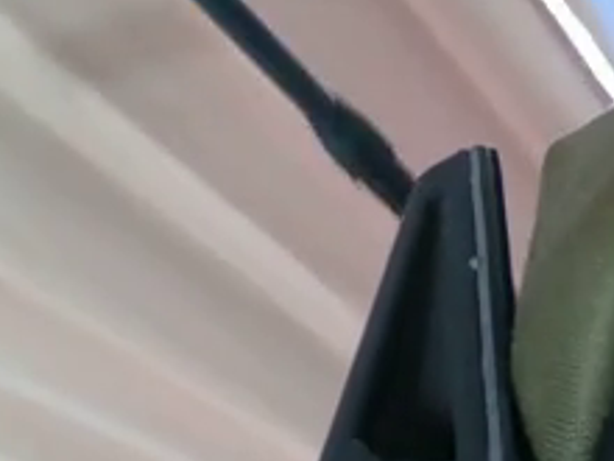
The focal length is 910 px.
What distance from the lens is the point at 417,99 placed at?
92.3cm

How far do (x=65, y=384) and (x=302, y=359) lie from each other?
290 mm

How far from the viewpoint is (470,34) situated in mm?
880

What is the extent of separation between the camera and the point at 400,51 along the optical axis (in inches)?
34.90

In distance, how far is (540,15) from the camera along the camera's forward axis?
829mm

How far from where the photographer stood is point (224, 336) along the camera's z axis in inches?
44.86

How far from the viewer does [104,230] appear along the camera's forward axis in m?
1.008

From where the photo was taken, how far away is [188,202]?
3.230 ft

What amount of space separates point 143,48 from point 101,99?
0.231ft

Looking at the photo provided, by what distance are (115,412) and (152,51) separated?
1.808 feet

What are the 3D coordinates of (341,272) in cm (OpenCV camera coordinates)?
(4.2, 4.9, 106.8)

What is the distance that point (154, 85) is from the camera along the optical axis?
0.884m

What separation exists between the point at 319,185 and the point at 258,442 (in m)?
0.479

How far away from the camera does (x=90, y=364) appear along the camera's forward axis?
1157mm

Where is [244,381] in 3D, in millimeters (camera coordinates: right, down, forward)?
(-78, 194, 1200)

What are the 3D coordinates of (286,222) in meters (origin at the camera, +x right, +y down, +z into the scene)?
(-0.021, -0.009, 1.008)

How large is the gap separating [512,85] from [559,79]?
5.0 cm
